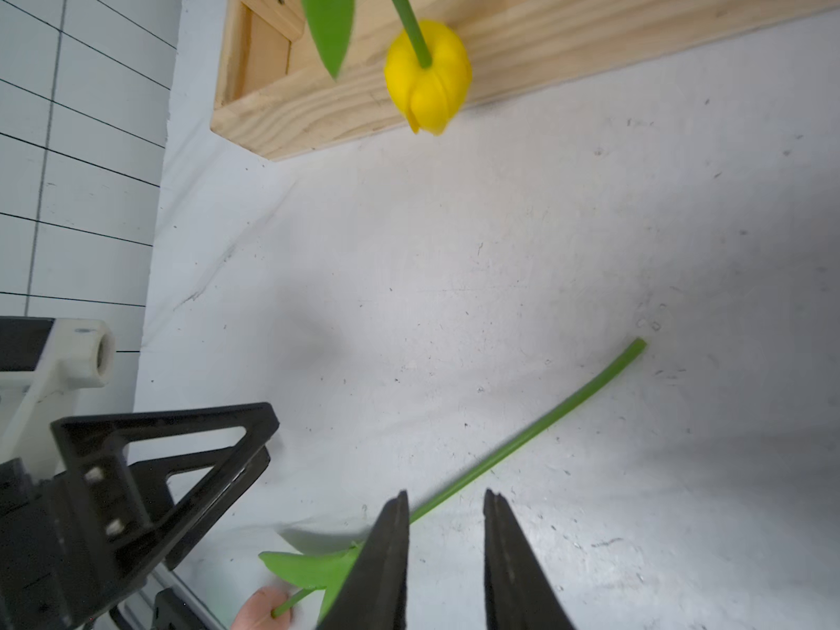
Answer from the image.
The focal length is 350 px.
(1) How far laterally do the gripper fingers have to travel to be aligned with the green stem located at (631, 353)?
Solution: right by 7.9 centimetres
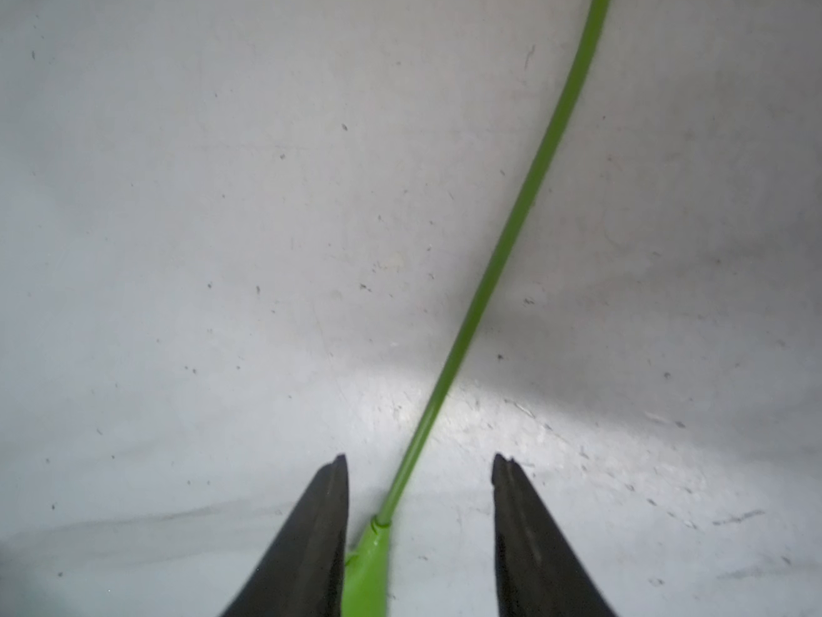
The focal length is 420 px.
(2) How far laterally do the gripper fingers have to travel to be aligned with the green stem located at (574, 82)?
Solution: right by 4.6 centimetres
